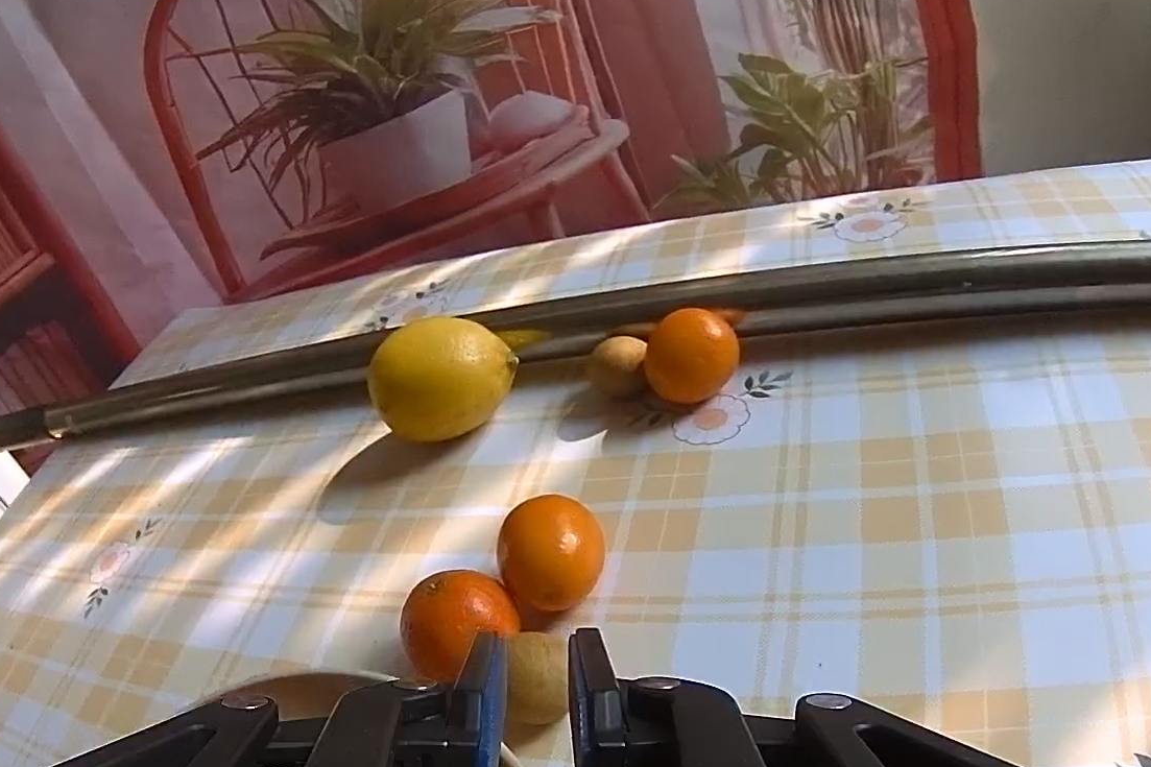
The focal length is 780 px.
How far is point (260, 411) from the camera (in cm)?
43.0
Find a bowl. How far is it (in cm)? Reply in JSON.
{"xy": [307, 693], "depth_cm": 22.5}
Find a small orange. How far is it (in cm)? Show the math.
Pixel: (550, 547)
Endpoints: (550, 495), (550, 612)
Size in pixels = 612 - 495 = 117 px
True size ≈ 3.6 cm
Distance = focal length · true size / size in pixels = 780 · 3.6 / 117 = 24.0 cm
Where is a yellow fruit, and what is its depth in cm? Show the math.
Pixel: (440, 378)
Endpoints: (399, 434), (474, 322)
Size in pixels = √((474 - 399)² + (434 - 322)²) = 135 px
True size ≈ 5.6 cm
Distance = focal length · true size / size in pixels = 780 · 5.6 / 135 = 32.4 cm
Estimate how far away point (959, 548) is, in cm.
20.9
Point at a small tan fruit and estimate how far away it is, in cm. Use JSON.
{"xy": [614, 368], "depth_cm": 30.9}
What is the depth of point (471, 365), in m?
0.31
